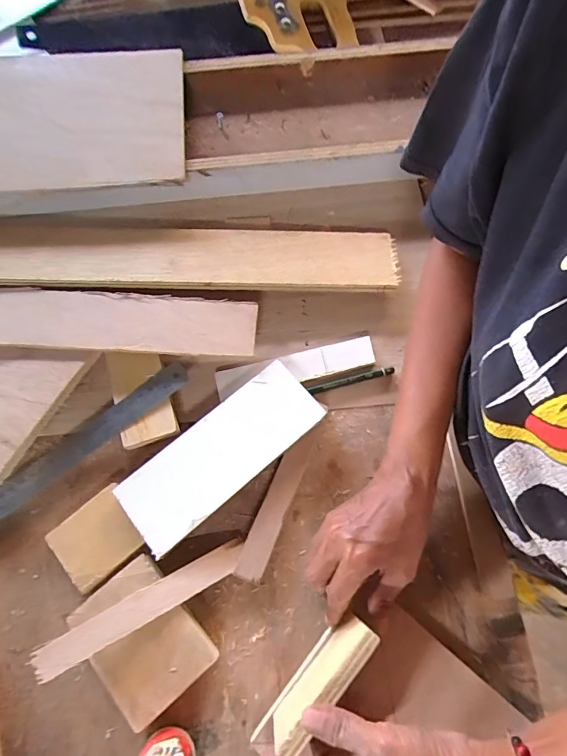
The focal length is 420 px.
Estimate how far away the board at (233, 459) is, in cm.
37.7
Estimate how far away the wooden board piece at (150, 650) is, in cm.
33.9
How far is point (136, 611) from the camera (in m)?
0.335
